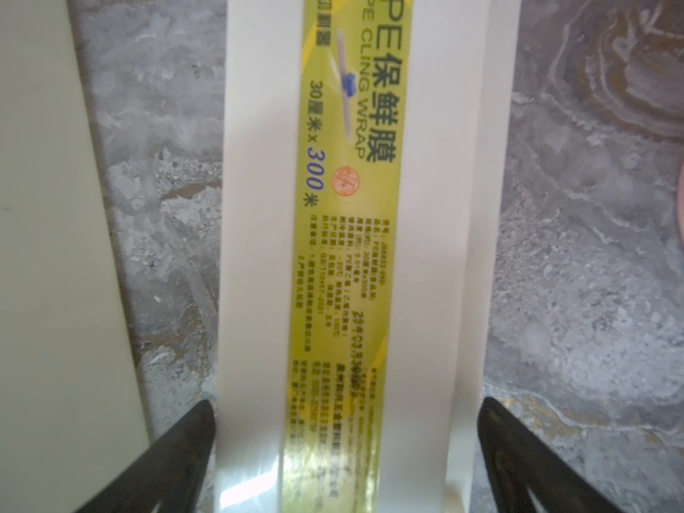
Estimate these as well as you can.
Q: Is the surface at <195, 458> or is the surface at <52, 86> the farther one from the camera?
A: the surface at <52, 86>
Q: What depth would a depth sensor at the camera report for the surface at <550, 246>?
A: approximately 4.5 in
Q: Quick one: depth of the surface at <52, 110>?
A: approximately 4.9 in
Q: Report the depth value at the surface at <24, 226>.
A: approximately 5.2 in
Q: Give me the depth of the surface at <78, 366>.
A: approximately 5.3 in
